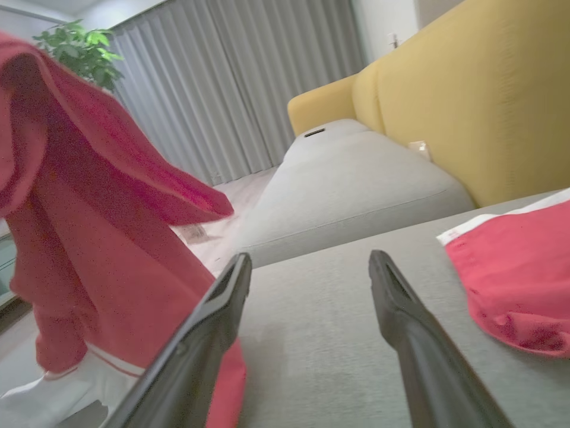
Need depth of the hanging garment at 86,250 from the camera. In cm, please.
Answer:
18.3 centimetres.
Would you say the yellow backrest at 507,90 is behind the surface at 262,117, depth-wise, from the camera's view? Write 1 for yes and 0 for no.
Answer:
0
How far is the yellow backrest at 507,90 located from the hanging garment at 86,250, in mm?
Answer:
596 millimetres.
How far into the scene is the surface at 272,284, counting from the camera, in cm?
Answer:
37.8 centimetres.
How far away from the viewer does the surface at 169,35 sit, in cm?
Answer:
357.2 centimetres.
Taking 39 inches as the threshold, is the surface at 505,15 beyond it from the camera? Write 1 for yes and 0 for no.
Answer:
0
